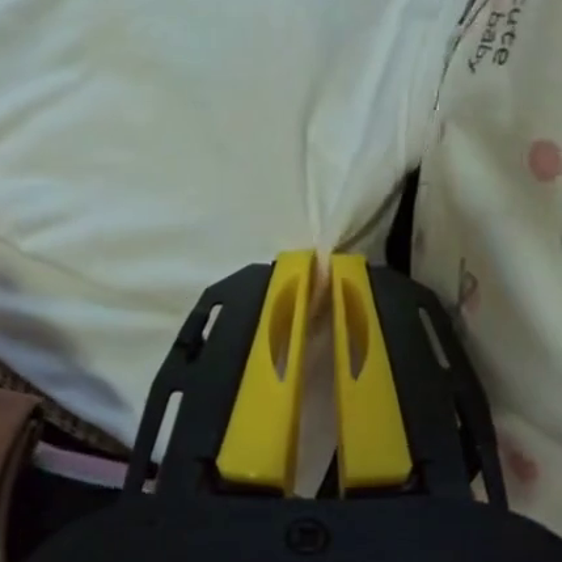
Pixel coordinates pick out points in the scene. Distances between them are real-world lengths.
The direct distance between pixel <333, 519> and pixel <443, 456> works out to 1.0 inches.
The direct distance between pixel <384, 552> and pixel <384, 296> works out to 2.7 inches.
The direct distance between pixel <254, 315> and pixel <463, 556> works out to 2.8 inches.
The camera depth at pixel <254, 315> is 3.8 inches.
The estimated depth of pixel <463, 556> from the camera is 1.7 inches.
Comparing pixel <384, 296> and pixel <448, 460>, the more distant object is pixel <384, 296>.
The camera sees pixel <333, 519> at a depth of 2.0 inches.
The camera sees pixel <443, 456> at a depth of 2.5 inches.
